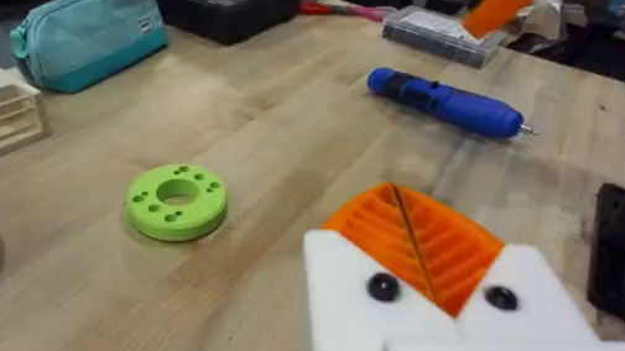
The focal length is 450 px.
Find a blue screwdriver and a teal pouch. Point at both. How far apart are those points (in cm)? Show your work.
Blue screwdriver: at (475, 113), depth ≈ 56.5 cm
Teal pouch: at (95, 30), depth ≈ 57.8 cm
Difference in the image plane ≈ 49.3 cm
Depth difference = 57.8 − 56.5 = 1.3 cm
Total distance = √(difference in the image plane² + depth difference²) = √(49.3² + 1.3²) = 49.3 cm
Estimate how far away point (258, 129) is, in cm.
54.2
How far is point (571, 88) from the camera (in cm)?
73.7
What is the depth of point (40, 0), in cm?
144.0
